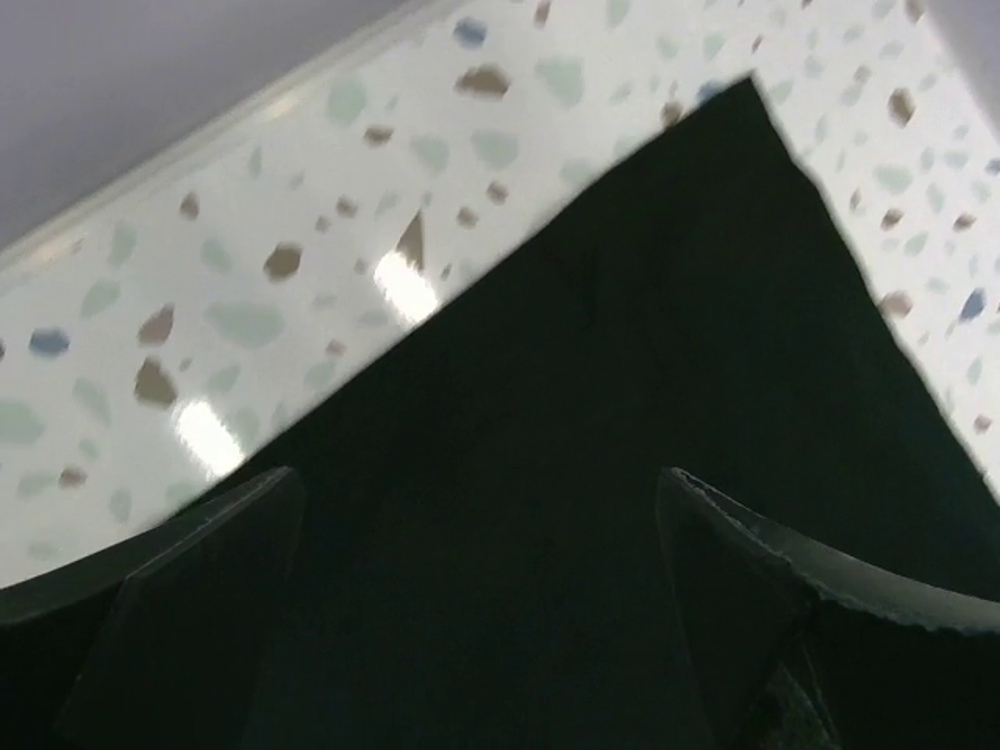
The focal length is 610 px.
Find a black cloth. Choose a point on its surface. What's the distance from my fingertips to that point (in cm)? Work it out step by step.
Where the fingertips would meet: at (476, 480), depth ≈ 14.8 cm
Black cloth: at (689, 321), depth ≈ 32.2 cm
Forward = object depth - fingertip depth = 32.2 - 14.8 = 17.4 cm
Right of the fingertips ≈ 10.3 cm
Down from the fingertips ≈ -5.6 cm
Distance = √(forward² + right² + down²) = √(17.4² + 10.3² + (-5.6)²) = 21.0 cm
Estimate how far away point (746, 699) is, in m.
0.10
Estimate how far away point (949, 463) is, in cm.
35.1
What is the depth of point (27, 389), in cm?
27.0
